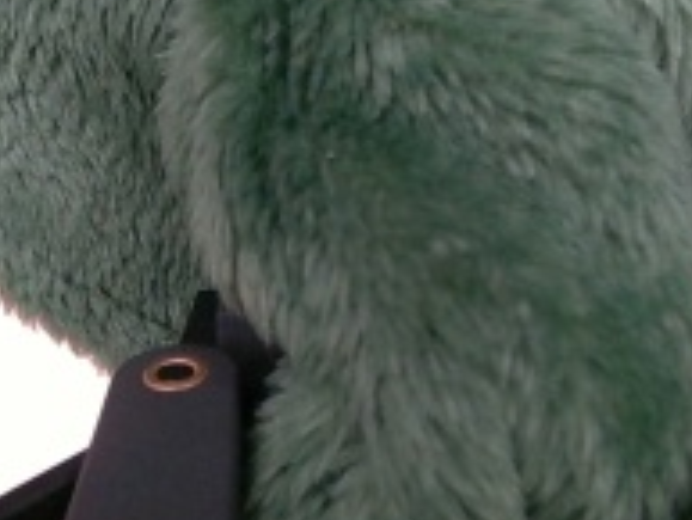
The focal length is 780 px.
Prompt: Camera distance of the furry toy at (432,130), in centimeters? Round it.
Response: 7 centimeters

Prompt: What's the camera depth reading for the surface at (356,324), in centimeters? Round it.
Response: 7 centimeters

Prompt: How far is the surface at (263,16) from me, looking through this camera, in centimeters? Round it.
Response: 7 centimeters

